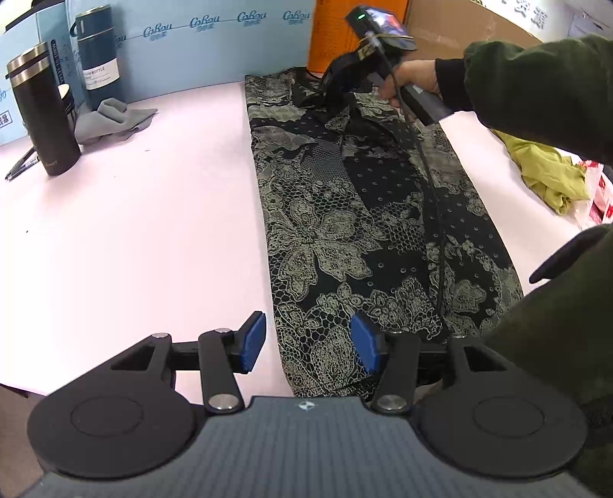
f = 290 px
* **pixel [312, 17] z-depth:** 16.2 inches
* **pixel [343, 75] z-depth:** 11.8 inches
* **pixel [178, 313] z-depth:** 8.5 inches
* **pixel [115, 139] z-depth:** 13.7 inches
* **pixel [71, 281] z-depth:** 8.5 inches
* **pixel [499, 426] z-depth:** 1.7 inches
